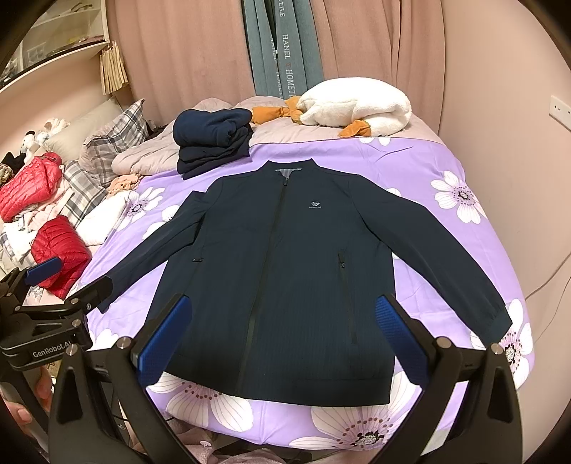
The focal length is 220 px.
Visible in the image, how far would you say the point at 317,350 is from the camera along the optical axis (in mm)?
313

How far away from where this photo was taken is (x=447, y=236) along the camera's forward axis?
41.7 centimetres

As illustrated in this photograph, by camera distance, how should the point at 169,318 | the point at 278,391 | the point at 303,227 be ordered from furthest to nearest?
the point at 303,227 > the point at 278,391 > the point at 169,318

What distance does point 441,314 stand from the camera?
12.50 inches

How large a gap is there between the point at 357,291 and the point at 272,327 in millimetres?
167

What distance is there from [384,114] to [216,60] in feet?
3.76

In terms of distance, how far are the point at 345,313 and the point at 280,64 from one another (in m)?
1.44

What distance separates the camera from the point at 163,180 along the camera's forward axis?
2.687 feet

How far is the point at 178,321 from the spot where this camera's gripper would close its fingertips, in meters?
0.07

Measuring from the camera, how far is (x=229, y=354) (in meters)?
0.32

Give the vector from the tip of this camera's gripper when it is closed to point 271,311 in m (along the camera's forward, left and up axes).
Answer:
(0.243, 0.030, -0.105)

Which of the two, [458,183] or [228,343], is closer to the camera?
[228,343]

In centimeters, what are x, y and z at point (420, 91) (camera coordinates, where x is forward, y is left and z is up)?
(101.9, -88.1, 92.4)

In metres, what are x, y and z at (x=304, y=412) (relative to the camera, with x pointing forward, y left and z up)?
(0.246, -0.026, -0.274)

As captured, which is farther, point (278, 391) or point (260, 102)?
point (260, 102)

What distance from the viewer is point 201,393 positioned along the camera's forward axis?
27.7cm

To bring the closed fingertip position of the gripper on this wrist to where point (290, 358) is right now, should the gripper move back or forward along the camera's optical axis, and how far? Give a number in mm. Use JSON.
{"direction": "forward", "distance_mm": 180}

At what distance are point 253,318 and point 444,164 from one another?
787mm

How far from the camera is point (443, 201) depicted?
523 mm

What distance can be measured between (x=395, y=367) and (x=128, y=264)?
0.65 m

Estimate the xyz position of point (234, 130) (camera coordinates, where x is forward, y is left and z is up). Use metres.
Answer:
(0.751, 0.201, 0.384)

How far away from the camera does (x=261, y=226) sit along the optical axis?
1.766ft

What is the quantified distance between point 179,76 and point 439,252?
175.4 cm

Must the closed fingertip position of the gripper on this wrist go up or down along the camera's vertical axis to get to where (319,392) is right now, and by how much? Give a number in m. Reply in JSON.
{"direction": "down", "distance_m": 0.208}

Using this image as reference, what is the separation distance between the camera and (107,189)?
881mm

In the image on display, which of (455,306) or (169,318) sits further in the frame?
(455,306)

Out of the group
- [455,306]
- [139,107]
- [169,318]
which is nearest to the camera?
[169,318]
